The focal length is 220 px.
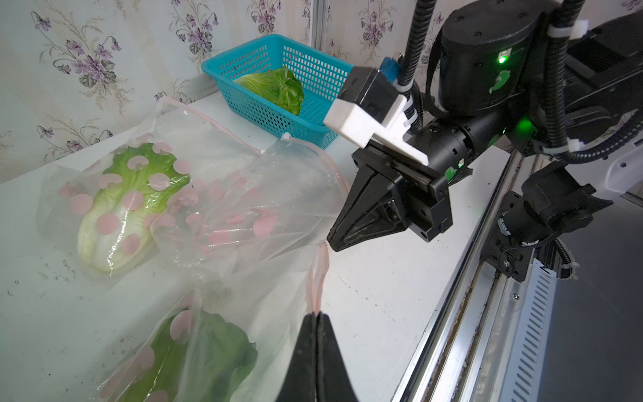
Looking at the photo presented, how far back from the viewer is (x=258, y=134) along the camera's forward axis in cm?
54.7

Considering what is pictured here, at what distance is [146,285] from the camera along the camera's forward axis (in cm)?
33.8

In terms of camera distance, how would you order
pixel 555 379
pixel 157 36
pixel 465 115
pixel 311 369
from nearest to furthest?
pixel 311 369 < pixel 465 115 < pixel 555 379 < pixel 157 36

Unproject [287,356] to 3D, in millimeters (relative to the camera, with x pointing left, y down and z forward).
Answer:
(39, 193, 293)

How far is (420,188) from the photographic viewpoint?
0.635 ft

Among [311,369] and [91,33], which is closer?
[311,369]

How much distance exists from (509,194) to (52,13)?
3.017ft

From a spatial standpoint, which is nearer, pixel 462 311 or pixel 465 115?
pixel 465 115

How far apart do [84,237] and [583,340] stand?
732 millimetres

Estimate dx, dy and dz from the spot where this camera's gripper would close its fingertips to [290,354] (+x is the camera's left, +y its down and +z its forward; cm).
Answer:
(3.6, 14.1, 19.9)

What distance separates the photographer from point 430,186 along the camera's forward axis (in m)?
0.18

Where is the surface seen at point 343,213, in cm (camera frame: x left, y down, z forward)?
(-2.5, 1.4, 21.7)

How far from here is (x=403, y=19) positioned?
65.6cm

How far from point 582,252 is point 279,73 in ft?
2.26

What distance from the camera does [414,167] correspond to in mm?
192

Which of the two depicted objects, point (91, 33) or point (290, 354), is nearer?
point (290, 354)

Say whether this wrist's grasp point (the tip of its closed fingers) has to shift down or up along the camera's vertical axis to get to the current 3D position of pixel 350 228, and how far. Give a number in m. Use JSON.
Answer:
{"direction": "up", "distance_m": 0.024}

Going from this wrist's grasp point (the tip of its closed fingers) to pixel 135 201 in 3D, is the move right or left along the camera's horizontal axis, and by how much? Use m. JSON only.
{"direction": "left", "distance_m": 0.255}

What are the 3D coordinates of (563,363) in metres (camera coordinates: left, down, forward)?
(-0.358, 0.226, 0.327)

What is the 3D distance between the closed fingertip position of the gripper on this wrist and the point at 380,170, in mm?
144

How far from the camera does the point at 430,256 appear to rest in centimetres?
40.7

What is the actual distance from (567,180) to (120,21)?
0.83 m

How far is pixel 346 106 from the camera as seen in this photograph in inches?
6.20

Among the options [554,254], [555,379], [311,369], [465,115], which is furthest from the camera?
[554,254]

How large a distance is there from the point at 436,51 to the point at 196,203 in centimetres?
37.0

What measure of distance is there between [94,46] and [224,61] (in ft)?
0.78

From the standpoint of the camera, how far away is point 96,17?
1.374ft
